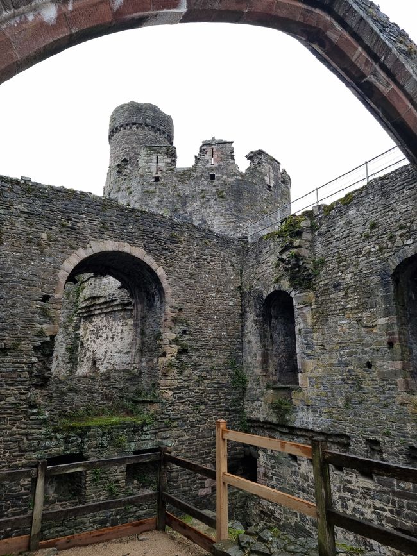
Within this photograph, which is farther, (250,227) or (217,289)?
(250,227)

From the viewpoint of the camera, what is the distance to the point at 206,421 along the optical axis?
10320 mm

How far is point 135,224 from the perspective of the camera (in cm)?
1045

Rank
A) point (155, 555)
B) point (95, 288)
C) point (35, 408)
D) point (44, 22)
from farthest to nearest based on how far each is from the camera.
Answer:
point (95, 288), point (35, 408), point (155, 555), point (44, 22)

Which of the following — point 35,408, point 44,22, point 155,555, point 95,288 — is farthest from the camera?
point 95,288

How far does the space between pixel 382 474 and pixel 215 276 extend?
895cm

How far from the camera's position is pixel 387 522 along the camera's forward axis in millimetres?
7047

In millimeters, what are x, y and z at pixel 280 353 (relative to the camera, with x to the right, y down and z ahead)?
(2156, 2261, 11305)

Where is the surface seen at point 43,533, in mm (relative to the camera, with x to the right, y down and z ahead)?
(-3276, 5084, 7535)

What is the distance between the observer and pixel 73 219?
9.45 m

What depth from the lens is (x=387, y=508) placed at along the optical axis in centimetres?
709

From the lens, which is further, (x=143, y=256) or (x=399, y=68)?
(x=143, y=256)

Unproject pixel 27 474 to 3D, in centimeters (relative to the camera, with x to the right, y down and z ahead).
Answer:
(-202, 220, 423)

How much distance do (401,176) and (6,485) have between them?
1013 centimetres

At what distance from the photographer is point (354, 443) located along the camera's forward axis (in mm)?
7945

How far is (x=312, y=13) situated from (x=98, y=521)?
31.0 feet

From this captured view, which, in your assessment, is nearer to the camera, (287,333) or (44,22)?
(44,22)

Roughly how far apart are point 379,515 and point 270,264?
653cm

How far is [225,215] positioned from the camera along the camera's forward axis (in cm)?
1694

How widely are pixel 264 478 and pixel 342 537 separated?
8.96ft

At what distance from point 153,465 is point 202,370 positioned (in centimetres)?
270

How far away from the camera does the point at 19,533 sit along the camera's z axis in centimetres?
720

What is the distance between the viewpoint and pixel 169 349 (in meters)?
10.2
